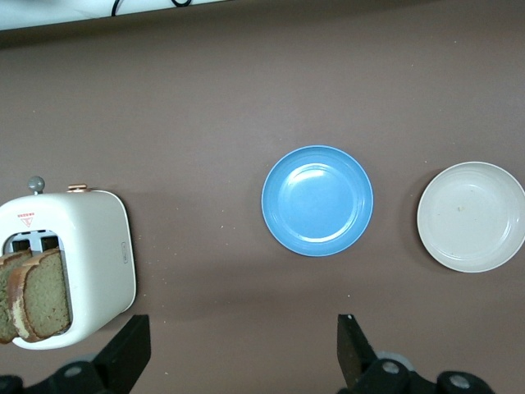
1. Pick the blue plate seen at (317, 196) as your reference: is the toaster seen at (83, 221) to the left or to the right in the frame?
Left
2. Will moving the gripper forward by 50 centimeters undershoot the toaster seen at (83, 221) at the fingertips? Reply YES or NO.
NO
